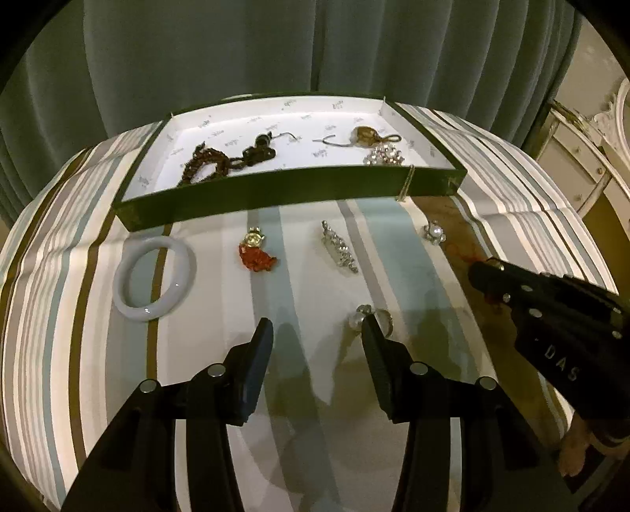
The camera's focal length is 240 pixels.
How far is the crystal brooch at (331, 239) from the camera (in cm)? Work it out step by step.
True size: about 4.4 cm
Edge pixels: (321, 222), (352, 273)
Apparent size = sqrt((352 - 321)^2 + (273 - 222)^2) = 60 px
Distance = focal length * true size / apparent size = 240 * 4.4 / 60 = 17.6 cm
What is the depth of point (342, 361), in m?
0.13
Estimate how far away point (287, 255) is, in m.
0.17
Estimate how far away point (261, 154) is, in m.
0.22
